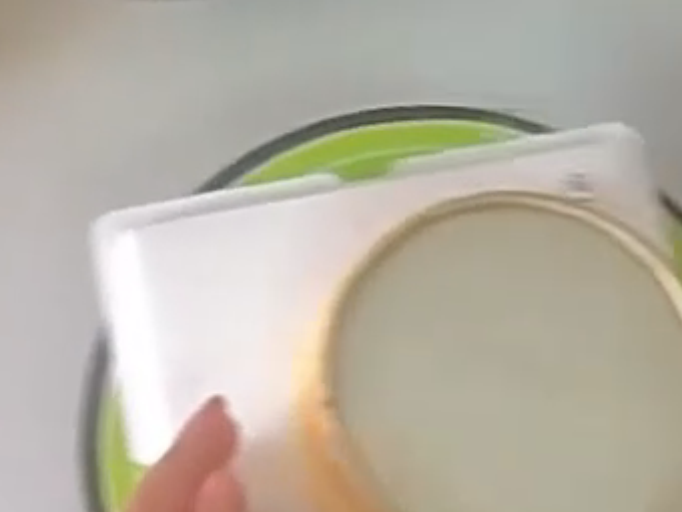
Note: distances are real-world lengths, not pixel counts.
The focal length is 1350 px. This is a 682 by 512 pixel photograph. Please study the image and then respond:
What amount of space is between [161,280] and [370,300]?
10.4cm

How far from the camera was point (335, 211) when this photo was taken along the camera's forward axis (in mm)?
547

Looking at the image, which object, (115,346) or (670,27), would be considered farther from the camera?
(670,27)

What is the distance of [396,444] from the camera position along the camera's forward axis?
1.500ft

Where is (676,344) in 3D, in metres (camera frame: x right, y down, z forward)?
(0.117, 0.031, 0.479)

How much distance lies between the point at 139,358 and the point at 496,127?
19.2cm

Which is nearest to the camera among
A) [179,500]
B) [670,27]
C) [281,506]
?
[179,500]

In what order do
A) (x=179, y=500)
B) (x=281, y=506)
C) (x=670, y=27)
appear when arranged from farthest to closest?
(x=670, y=27)
(x=281, y=506)
(x=179, y=500)

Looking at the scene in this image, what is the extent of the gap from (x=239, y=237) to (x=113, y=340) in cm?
6.9

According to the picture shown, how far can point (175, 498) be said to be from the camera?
45.0 cm

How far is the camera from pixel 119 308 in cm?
55.2

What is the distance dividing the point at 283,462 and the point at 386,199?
0.115 metres

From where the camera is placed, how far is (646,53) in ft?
2.431

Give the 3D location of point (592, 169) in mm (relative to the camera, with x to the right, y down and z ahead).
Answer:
(107, -36, 585)

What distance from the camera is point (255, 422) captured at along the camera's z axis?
52.6cm

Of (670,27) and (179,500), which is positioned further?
(670,27)

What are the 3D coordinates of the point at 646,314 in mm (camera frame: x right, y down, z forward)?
(105, 20, 474)

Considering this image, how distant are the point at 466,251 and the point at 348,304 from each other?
4.5 centimetres

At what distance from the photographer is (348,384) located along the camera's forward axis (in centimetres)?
46.4

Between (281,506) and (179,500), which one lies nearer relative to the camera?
(179,500)

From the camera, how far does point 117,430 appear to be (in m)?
0.542

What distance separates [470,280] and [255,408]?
0.109m

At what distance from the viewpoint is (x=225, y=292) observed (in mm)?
536
